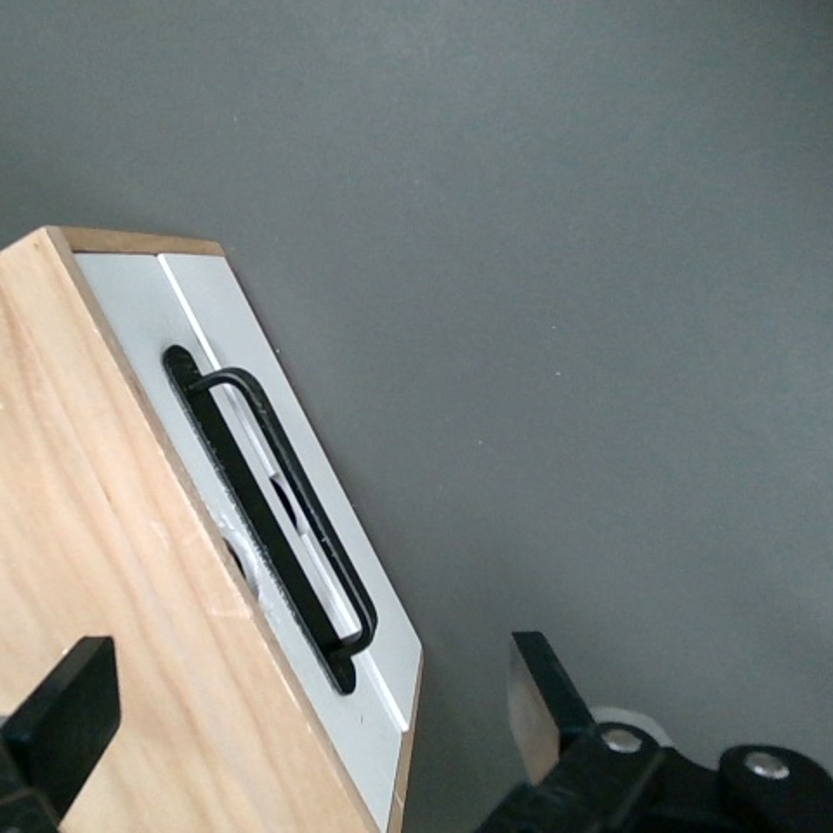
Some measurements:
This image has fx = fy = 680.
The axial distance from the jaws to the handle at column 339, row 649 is 19.2 cm.
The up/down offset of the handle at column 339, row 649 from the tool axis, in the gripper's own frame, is 7.7 cm down.
